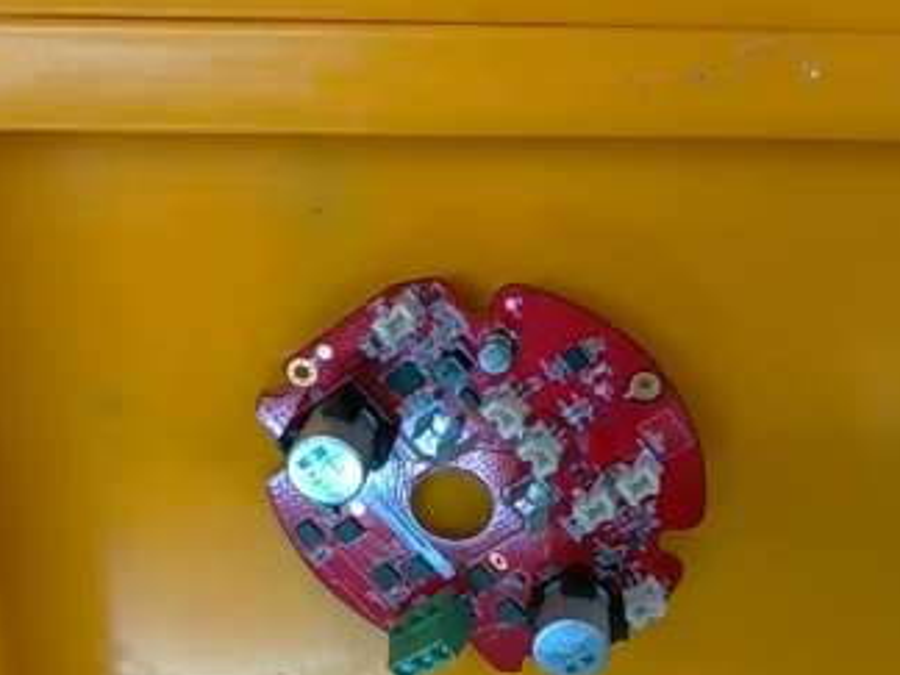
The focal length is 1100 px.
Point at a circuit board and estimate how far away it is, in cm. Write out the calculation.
Position in the image: (479, 473)
Edge pixels: (353, 312), (625, 638)
Size in pixels = √((625 − 353)² + (638 − 312)²) = 425 px
Actual size ≈ 9.0 cm
Depth = focal length × actual size / size in pixels = 1100 × 9.0 / 425 = 23.3 cm
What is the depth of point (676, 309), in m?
0.227
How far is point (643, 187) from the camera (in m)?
0.219
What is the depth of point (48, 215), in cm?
21.7
